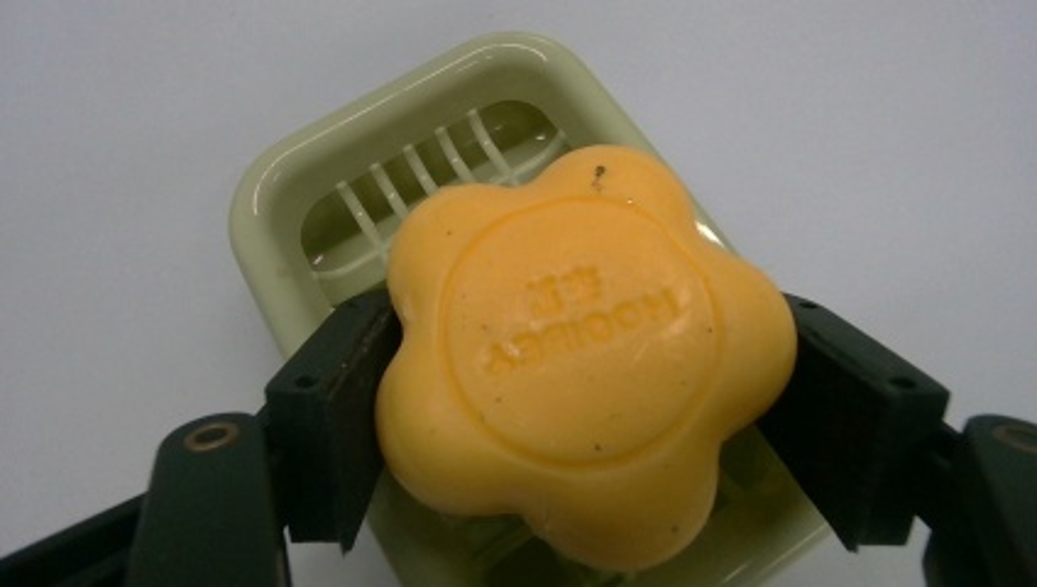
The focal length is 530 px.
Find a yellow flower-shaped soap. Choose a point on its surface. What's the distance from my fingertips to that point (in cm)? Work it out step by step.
Where the fingertips would meet: at (564, 329), depth ≈ 11.4 cm
Yellow flower-shaped soap: at (595, 355), depth ≈ 6.5 cm
Ahead = object depth - fingertip depth = 6.5 - 11.4 = -4.9 cm
Right of the fingertips ≈ 0.0 cm
Down from the fingertips ≈ 0.0 cm
Total distance = √(ahead² + right² + down²) = √((-4.9)² + 0.0² + 0.0²) = 4.9 cm
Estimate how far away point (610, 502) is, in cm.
6.4
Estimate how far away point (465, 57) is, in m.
0.118
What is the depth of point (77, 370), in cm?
13.3
